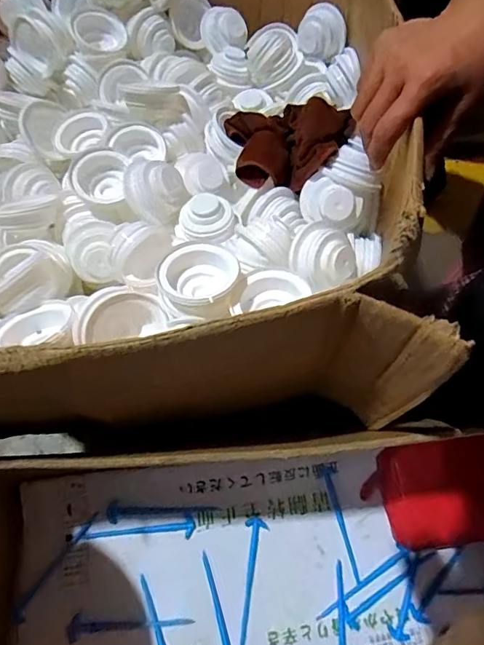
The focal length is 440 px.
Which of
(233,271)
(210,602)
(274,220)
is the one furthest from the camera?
(210,602)

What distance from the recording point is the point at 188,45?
66.0cm

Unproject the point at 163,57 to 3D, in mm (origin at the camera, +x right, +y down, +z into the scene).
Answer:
(-110, -375, 599)

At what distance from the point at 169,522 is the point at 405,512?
11.31 inches

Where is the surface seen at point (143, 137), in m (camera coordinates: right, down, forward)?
(-0.123, -0.234, 0.543)

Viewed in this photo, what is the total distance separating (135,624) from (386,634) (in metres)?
0.287

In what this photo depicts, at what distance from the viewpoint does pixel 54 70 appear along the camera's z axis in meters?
0.595

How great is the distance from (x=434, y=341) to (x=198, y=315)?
8.30 inches

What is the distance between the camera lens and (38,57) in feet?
1.926

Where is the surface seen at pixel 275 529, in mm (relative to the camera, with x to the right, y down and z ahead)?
(43, 255, 574)

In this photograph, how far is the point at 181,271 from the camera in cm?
43.0

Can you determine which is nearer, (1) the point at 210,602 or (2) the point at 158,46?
(1) the point at 210,602

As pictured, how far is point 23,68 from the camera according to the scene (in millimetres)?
590

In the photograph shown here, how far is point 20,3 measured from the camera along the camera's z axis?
0.554 meters

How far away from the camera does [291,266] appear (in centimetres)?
42.1

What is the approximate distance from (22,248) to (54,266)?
0.119ft

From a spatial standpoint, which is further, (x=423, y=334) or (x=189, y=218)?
(x=189, y=218)

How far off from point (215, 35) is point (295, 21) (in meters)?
0.135

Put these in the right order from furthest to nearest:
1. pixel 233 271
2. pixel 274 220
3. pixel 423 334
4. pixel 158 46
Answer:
pixel 158 46
pixel 274 220
pixel 233 271
pixel 423 334

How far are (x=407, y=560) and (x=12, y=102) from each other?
747 millimetres

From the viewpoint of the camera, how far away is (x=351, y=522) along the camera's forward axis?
0.573 meters

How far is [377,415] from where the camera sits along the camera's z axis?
0.392 metres
